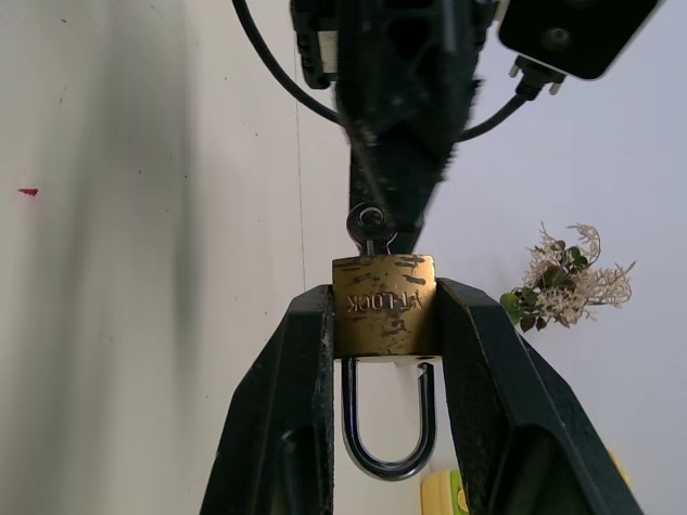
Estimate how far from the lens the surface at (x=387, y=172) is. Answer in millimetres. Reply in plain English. Approximately 94 mm.
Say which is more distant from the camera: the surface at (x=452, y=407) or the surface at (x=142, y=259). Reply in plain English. The surface at (x=142, y=259) is further.
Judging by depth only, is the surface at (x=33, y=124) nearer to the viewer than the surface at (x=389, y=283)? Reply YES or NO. NO.
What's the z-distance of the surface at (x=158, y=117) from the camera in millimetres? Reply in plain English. Depth: 224 mm.
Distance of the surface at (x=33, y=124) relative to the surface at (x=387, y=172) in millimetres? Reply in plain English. They're about 137 mm apart.
